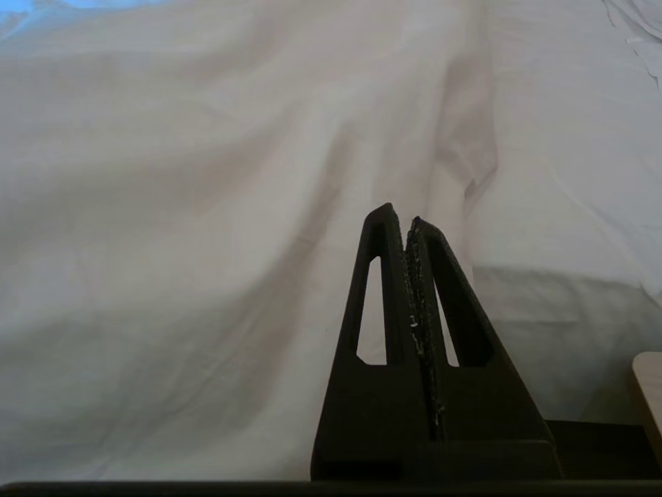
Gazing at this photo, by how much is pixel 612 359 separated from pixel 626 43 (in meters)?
0.49

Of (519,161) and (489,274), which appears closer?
(489,274)

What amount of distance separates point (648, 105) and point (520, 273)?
0.988ft

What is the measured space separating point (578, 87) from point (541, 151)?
0.16 m

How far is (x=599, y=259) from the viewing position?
0.37 metres

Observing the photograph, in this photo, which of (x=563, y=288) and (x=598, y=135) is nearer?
(x=563, y=288)

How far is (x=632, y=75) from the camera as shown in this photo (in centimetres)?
54.3

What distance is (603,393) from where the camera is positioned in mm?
445

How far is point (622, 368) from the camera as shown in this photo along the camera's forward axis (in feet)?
1.35

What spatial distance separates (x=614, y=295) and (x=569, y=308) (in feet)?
0.13

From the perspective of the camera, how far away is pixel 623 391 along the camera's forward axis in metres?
0.43

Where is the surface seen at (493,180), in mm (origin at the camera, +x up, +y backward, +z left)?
(68, -433, -165)

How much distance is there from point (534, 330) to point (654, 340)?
110 millimetres

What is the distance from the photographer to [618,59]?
58.2 centimetres

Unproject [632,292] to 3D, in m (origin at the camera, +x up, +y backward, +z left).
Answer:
(-0.039, -0.369, -0.270)

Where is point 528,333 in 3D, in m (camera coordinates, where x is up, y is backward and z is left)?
(-0.083, -0.412, -0.192)

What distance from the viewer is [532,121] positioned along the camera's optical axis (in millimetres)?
496

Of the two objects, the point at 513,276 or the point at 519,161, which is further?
the point at 519,161

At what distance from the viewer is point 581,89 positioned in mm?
535

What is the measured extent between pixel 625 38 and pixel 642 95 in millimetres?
194

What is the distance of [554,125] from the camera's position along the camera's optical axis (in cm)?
48.6
